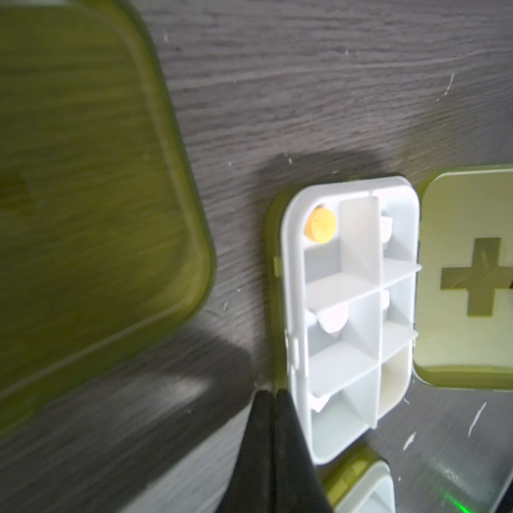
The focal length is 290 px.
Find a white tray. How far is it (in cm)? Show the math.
Pixel: (349, 369)
Edges: (348, 181), (355, 439)
Span in the image = √((355 − 348)² + (439 − 181)²) = 258 px
Physical span ≈ 8.9 cm
Depth = focal length × physical span ÷ span in the image = 290 × 8.9 ÷ 258 = 10.0 cm
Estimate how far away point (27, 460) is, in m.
0.07
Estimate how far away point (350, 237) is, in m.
0.09
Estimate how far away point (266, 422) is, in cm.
7.9
